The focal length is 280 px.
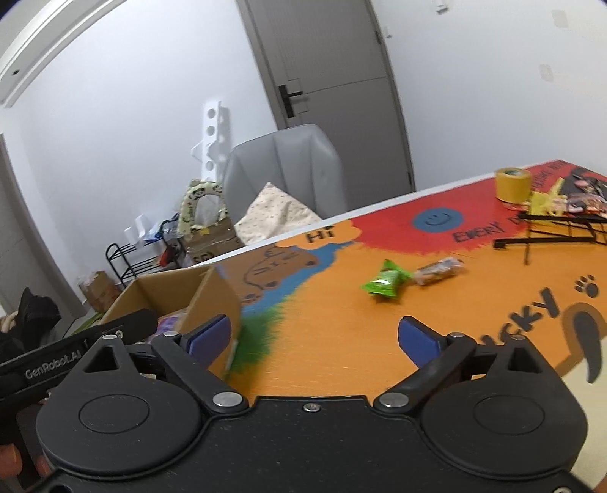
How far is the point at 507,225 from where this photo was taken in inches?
15.36

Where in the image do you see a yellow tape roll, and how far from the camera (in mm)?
(511,185), 422 mm

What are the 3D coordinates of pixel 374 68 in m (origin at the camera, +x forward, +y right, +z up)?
(1.623, 0.426, 1.244)

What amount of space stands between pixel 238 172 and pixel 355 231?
0.70m

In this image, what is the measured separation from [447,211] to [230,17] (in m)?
1.89

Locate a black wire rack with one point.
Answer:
(546, 235)

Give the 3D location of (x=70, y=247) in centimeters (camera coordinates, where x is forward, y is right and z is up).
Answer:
(196.5, -228.0, 3.4)

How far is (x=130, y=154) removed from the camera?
1.71 meters

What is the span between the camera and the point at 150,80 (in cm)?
148.4

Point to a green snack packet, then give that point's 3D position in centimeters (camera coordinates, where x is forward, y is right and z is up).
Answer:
(385, 283), at (33.2, 8.8, -4.0)

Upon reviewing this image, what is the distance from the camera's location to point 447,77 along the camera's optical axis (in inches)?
41.64

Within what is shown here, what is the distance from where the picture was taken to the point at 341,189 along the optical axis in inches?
38.46

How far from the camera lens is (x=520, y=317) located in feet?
0.81

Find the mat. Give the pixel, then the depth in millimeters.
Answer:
(341, 322), 333 millimeters

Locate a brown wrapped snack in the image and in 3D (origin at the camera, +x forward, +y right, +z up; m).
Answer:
(437, 271), at (0.333, 0.158, -0.026)

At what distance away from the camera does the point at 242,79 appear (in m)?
1.59

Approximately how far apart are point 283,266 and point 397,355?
266 mm

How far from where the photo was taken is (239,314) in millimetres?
346

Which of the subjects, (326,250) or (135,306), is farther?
(326,250)

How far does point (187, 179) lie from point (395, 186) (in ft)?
5.05

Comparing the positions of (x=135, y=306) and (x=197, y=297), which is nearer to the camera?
(x=197, y=297)

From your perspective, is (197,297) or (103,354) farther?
(197,297)
